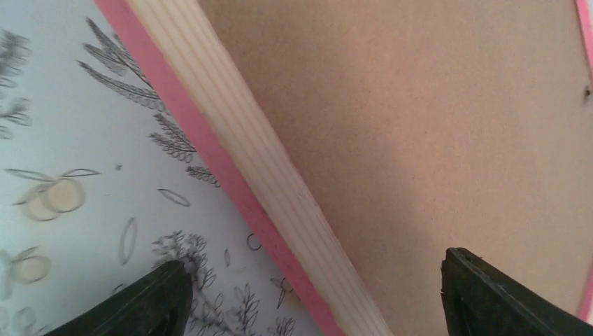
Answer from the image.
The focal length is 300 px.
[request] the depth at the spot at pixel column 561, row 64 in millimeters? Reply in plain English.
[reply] The spot at pixel column 561, row 64 has a depth from the camera of 245 mm.
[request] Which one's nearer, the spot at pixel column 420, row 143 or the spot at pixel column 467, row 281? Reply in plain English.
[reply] Of the spot at pixel column 420, row 143 and the spot at pixel column 467, row 281, the shallower in depth is the spot at pixel column 467, row 281.
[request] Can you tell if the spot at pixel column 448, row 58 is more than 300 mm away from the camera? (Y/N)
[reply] N
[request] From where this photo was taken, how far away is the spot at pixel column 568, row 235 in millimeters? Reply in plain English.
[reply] The estimated depth of the spot at pixel column 568, row 235 from the camera is 234 mm.
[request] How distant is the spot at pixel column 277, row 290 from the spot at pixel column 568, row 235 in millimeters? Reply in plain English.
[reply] Measured in 3D, the distance from the spot at pixel column 568, row 235 to the spot at pixel column 277, row 290 is 251 mm.
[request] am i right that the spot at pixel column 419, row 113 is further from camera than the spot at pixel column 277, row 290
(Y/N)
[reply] Y
